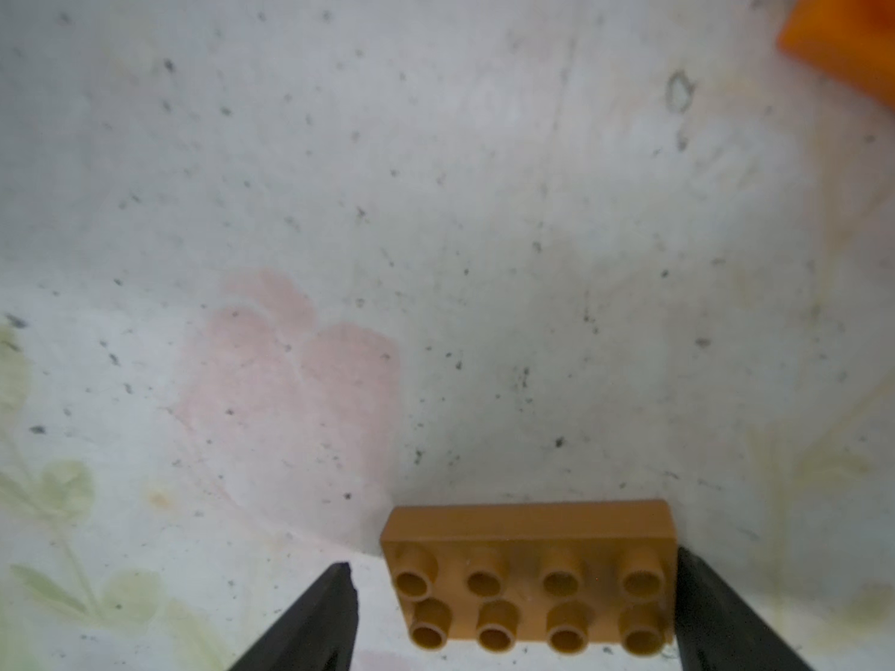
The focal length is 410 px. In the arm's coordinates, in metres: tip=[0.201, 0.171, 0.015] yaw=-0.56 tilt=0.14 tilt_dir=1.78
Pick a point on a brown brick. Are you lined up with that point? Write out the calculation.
Brown brick: pixel (530, 581)
Where the gripper would land: (511, 583)
Error right in the image ≈ 0.005 m
Error up in the image ≈ 0.004 m
Image right, in the arm's axes = (cos(yaw), sin(yaw)) = (cos(-0.56), sin(-0.56)) = (0.847, -0.531)
Image up, in the arm's axes = (-sin(yaw), cos(yaw)) = (0.531, 0.847)
Move = error right * image right + error up * image up = 0.005 * (0.847, -0.531) + 0.004 * (0.531, 0.847) = (0.006, 0.001) m
New position = tip + move = (0.201, 0.171) + (0.006, 0.001) = (0.207, 0.172) m
Length of the move = sqrt(0.006^2 + 0.001^2) = 0.006 m
Lined up (within 0.02 m)? 0.006 < 0.02, so yes
